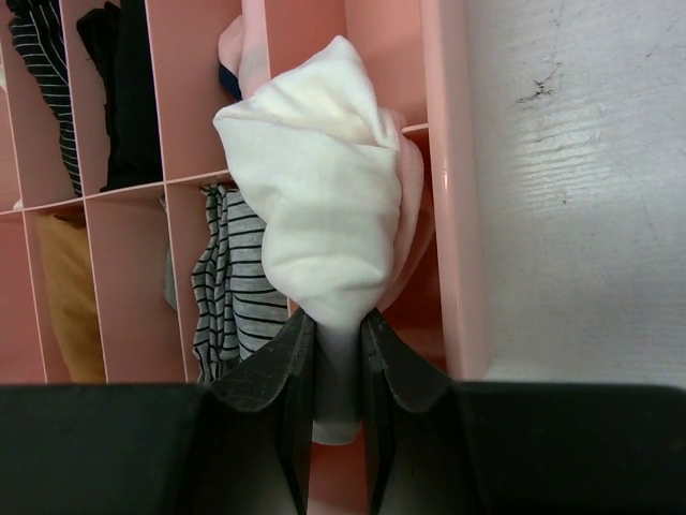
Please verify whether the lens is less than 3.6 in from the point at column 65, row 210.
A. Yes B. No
B.
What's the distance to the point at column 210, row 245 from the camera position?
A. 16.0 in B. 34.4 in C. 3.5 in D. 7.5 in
D.
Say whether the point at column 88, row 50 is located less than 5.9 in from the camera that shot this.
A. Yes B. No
B.
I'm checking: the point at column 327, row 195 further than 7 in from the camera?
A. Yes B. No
B.
